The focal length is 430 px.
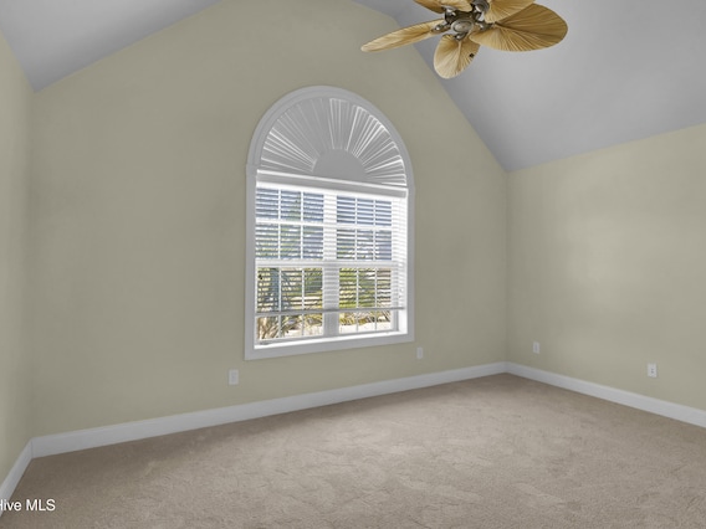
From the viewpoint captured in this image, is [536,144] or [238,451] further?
[536,144]

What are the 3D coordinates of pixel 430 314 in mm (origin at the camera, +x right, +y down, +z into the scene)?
(788, 512, 4390)

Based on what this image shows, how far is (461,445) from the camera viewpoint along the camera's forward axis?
9.68ft

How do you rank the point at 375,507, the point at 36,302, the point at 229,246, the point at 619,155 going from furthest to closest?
the point at 619,155, the point at 229,246, the point at 36,302, the point at 375,507

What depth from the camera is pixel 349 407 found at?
3.67 meters

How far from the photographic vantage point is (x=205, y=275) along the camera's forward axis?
3217mm

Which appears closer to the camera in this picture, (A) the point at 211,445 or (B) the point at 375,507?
(B) the point at 375,507

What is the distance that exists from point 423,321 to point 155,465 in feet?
8.76

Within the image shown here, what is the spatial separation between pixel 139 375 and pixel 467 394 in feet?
9.36

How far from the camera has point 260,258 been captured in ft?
11.4

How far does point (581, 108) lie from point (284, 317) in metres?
3.20

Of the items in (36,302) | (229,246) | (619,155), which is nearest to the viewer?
(36,302)

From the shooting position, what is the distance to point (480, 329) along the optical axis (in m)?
4.75

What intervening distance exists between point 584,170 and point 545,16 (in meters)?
2.60

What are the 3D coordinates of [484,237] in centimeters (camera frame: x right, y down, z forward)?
(145, -30, 480)

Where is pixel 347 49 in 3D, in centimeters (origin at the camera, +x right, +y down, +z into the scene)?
(-5, -197, 391)

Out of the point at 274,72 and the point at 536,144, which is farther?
the point at 536,144

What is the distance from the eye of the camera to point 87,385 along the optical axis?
111 inches

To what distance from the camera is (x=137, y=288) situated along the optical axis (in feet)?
9.78

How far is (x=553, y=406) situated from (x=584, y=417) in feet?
0.98

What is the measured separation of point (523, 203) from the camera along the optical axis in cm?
481

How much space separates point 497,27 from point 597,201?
2597mm

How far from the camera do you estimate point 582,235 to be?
167 inches
